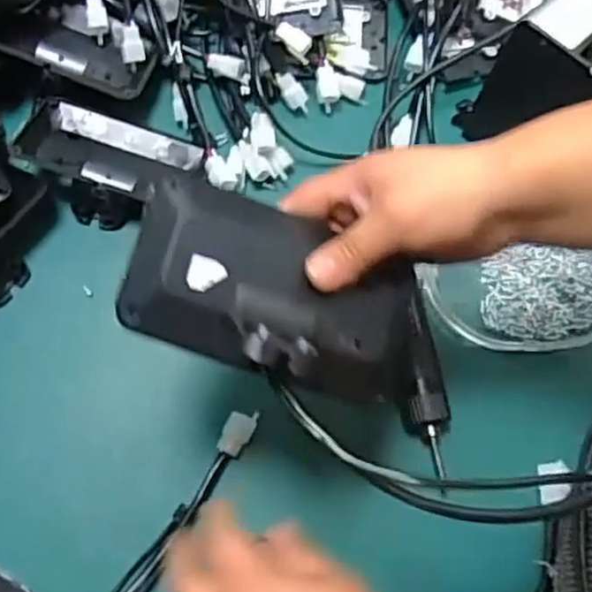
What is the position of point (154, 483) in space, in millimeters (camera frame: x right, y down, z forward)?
(-107, 139, 523)

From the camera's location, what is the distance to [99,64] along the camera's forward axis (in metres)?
0.600

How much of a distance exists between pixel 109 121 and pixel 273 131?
14.5cm

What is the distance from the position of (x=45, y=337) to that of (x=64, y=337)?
0.050 feet

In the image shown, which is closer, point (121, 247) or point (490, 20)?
point (121, 247)

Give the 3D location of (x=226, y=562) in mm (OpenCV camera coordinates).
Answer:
(-36, 135, 364)

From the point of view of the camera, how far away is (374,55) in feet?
2.158

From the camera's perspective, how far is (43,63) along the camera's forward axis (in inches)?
22.92

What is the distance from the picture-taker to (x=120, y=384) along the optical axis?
1.794ft

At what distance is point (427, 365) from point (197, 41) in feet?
1.198

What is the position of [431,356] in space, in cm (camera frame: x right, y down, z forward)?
(9.7, 4.3, 52.9)

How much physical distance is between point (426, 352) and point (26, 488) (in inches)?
12.27

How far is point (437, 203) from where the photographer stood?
14.10 inches

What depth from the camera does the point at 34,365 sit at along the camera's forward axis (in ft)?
1.775

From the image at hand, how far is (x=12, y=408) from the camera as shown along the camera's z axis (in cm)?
53.0

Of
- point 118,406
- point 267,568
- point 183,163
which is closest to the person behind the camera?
point 267,568

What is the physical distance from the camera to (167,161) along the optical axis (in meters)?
0.605

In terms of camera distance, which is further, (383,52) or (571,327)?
(383,52)

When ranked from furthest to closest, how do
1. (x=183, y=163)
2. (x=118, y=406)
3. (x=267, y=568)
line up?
(x=183, y=163)
(x=118, y=406)
(x=267, y=568)

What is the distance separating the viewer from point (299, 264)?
0.383m

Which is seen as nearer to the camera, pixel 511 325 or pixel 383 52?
pixel 511 325

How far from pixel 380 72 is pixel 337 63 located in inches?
1.62

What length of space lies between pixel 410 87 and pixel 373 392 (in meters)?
0.320
